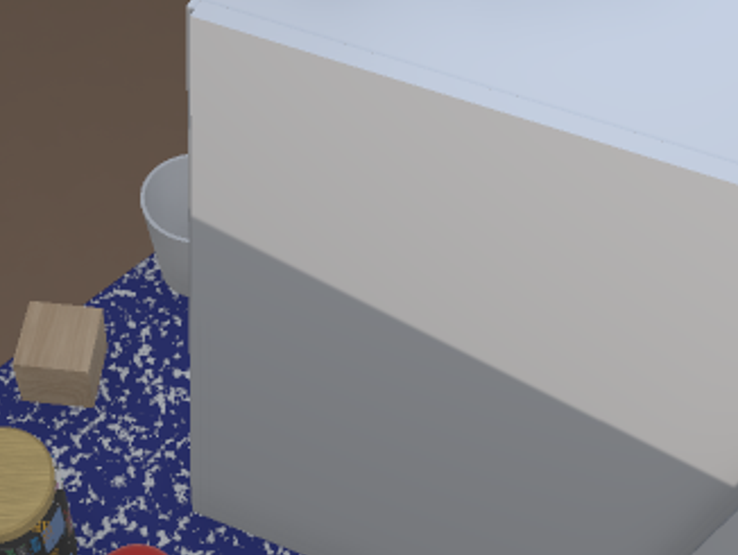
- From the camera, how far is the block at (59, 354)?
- ~0.729 m.
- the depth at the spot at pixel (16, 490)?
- ~0.593 m.
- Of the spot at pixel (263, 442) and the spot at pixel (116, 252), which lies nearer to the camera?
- The spot at pixel (263, 442).
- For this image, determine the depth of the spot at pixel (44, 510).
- ~0.596 m.
